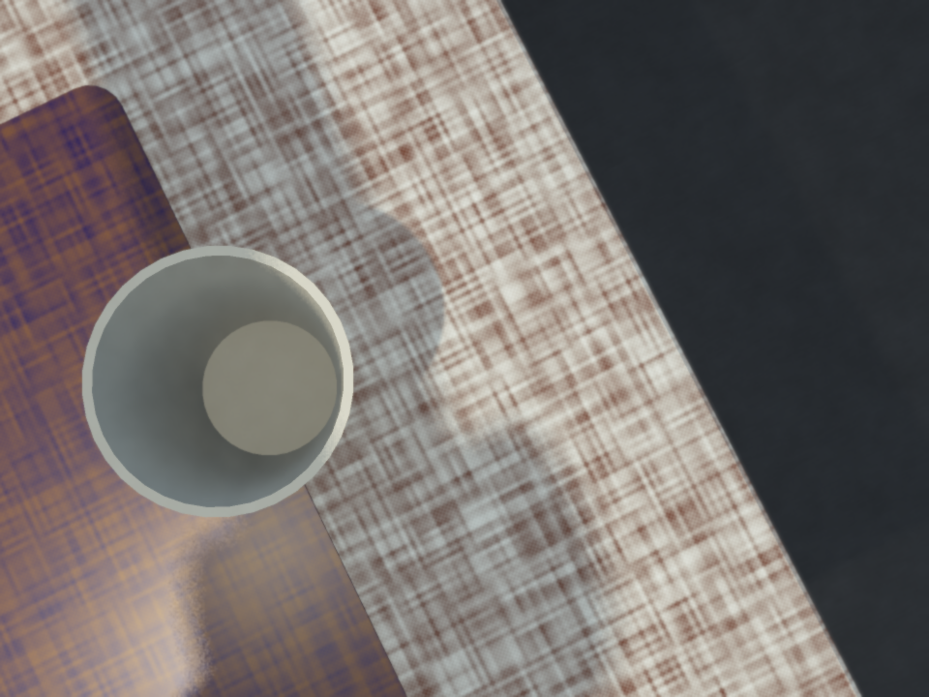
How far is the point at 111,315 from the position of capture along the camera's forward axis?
12.46 inches

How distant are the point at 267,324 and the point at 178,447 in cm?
6.5

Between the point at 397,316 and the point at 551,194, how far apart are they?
3.03 inches

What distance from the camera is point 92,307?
40.5 centimetres

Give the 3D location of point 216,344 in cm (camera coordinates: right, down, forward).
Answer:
(-9.4, -0.2, 39.8)

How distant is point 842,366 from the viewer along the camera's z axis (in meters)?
1.306

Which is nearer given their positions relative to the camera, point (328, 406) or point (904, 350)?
point (328, 406)

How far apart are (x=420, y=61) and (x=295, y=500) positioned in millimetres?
178

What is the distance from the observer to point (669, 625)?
39.9cm

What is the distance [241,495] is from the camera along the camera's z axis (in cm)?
32.8

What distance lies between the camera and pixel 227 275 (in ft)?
1.111

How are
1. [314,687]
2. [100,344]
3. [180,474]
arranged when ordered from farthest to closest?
[314,687]
[180,474]
[100,344]

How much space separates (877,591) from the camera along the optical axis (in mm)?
1289

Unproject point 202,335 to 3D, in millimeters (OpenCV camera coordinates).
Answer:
(-96, -5, 382)

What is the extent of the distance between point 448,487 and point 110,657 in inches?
5.64

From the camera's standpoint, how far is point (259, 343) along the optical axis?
40.0 centimetres

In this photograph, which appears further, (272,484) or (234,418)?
(234,418)
